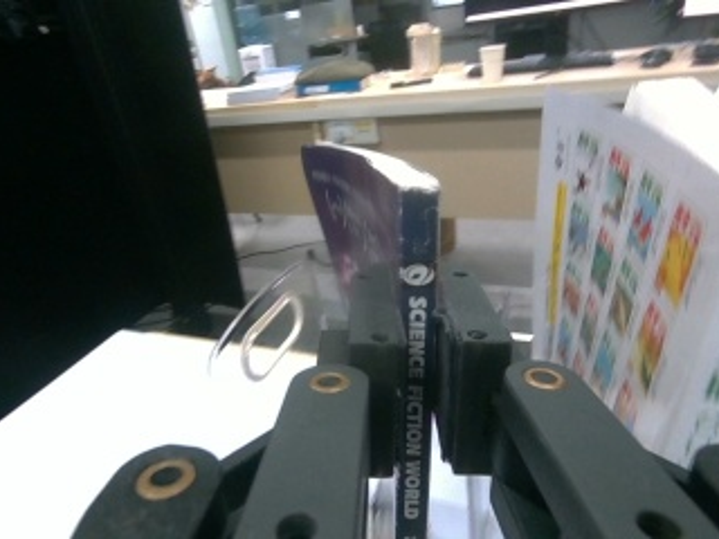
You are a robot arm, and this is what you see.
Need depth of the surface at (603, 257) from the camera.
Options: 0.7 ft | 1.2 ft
0.7 ft
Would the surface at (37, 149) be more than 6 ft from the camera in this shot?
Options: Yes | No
No
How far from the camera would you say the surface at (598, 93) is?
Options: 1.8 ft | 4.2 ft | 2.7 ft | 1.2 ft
4.2 ft
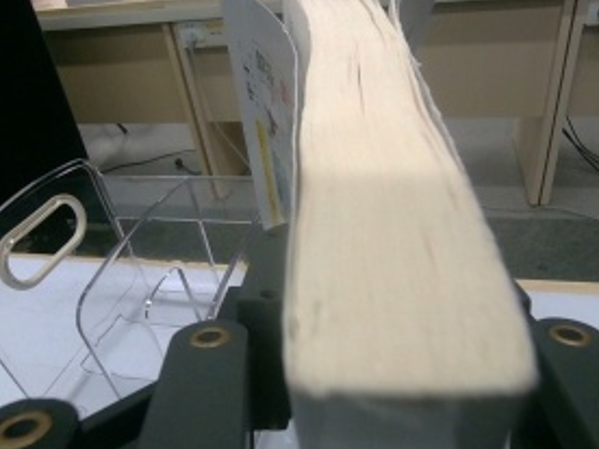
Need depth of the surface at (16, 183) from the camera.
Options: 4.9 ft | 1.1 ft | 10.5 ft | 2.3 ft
4.9 ft
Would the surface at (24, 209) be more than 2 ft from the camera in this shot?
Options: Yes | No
No
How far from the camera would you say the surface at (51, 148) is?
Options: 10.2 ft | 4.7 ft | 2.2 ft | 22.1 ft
4.7 ft
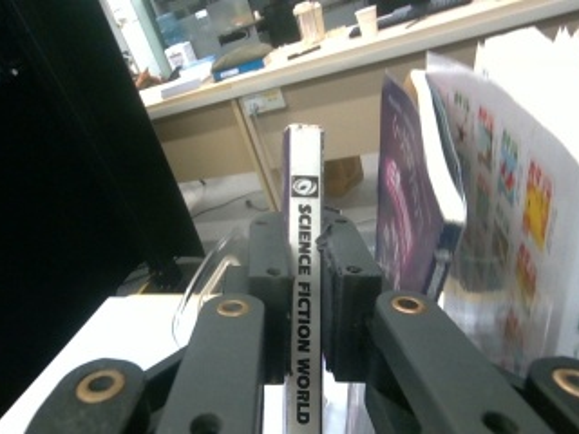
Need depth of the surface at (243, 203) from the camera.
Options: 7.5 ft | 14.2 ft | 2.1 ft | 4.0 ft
7.5 ft
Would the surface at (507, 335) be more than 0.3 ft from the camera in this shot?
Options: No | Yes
Yes
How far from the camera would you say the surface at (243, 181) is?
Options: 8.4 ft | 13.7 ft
8.4 ft
